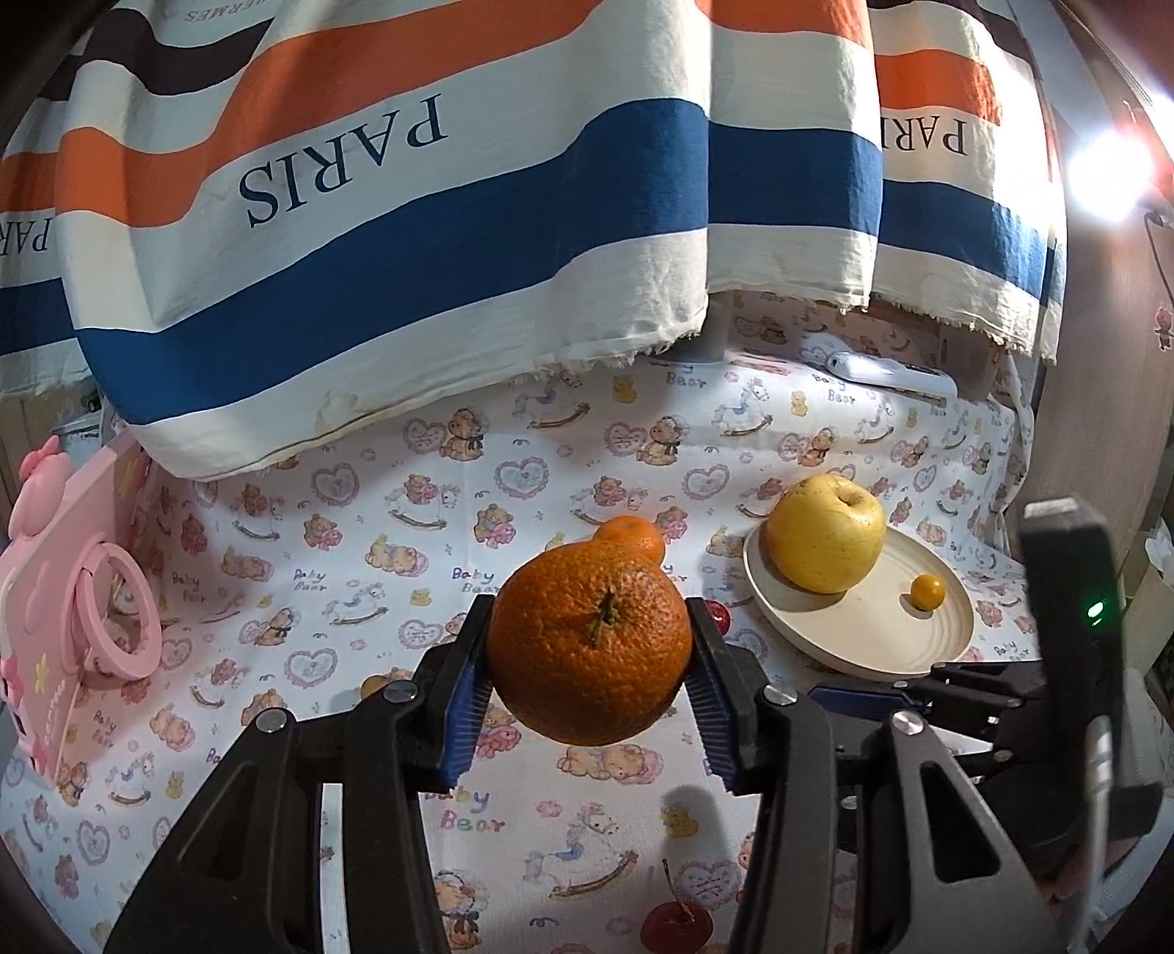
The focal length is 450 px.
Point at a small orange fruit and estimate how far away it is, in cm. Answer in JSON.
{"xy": [633, 531], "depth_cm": 30.4}
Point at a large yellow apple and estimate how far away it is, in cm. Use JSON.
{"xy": [825, 528], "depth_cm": 26.5}
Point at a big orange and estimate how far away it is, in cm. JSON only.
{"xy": [588, 643], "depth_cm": 8.6}
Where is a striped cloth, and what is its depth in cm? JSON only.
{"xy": [295, 223], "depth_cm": 17.8}
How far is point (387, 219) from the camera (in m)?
0.186
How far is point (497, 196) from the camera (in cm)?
18.8
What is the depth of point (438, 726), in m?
0.069
